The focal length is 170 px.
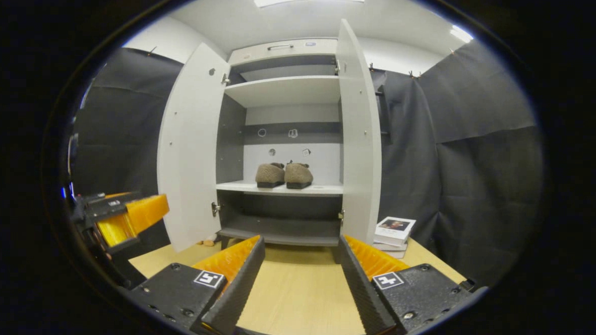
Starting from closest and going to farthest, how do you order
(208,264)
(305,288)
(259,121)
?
(208,264)
(305,288)
(259,121)

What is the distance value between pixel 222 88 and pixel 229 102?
97mm

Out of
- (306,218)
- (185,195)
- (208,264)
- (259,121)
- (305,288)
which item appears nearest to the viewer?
(208,264)

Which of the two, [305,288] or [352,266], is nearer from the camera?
[352,266]

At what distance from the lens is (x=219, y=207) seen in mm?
533

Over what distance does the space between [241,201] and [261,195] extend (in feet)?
0.356

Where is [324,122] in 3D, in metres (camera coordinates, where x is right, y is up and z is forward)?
(0.130, 0.254, 0.768)

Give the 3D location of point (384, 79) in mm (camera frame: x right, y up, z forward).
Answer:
(675, 803, 955)

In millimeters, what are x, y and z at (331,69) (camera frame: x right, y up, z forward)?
(153, 524, 616)

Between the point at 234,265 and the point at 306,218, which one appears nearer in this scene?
the point at 234,265

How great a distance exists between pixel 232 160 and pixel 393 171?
986mm

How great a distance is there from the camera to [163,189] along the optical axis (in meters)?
0.306

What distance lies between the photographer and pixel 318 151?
0.771 meters

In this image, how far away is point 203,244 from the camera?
1.713 ft

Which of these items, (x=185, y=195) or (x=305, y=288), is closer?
(x=305, y=288)

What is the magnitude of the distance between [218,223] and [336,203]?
0.514 m

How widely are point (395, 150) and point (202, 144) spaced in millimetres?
1100

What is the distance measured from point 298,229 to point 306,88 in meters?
0.628

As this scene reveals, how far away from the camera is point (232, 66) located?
1.807ft

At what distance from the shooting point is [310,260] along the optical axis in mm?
491

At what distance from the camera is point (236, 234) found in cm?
48.8

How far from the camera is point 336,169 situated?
758 millimetres

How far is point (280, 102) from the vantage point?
2.422 ft
